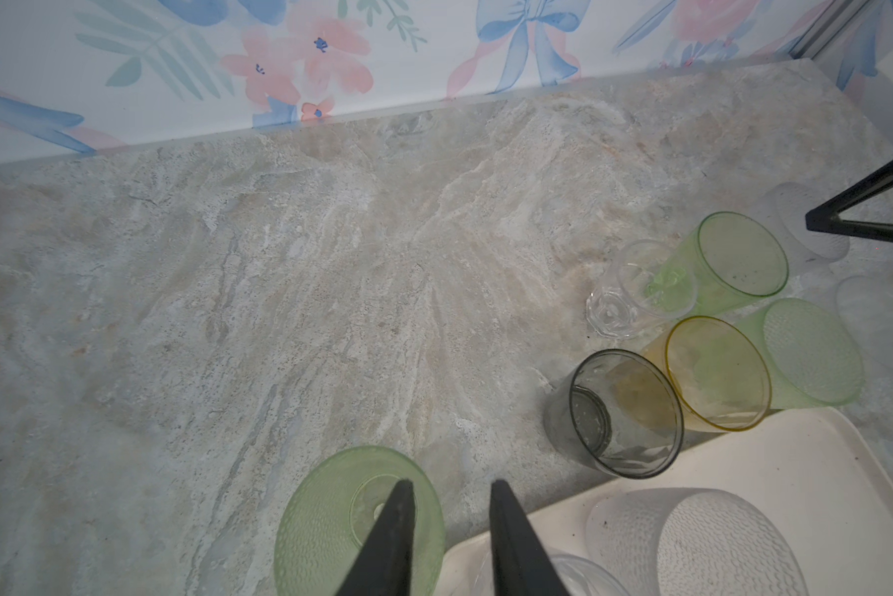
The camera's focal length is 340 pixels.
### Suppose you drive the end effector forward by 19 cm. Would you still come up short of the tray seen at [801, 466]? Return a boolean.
false

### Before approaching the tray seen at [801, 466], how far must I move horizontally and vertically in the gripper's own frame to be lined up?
right by 29.5 cm and down by 15.3 cm

